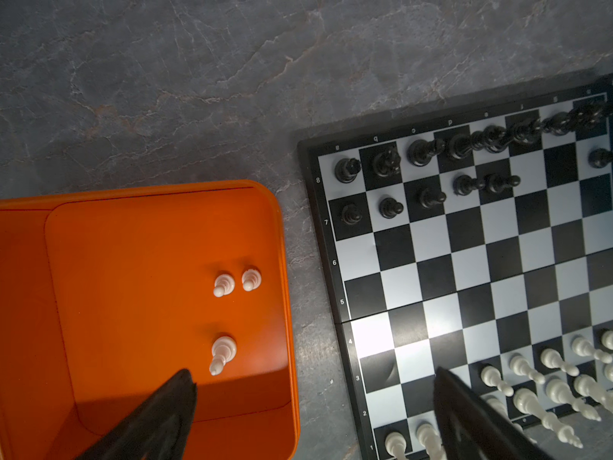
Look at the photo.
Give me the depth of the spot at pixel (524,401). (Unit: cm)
The camera is separated from the spot at pixel (524,401) by 22 centimetres.
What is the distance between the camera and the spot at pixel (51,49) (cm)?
The camera is separated from the spot at pixel (51,49) by 20 centimetres.
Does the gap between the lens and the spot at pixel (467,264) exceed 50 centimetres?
No.
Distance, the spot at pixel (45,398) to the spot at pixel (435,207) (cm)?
The distance from the spot at pixel (45,398) to the spot at pixel (435,207) is 32 centimetres.
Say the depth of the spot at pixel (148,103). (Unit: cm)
The range from the camera to the spot at pixel (148,103) is 21 centimetres.
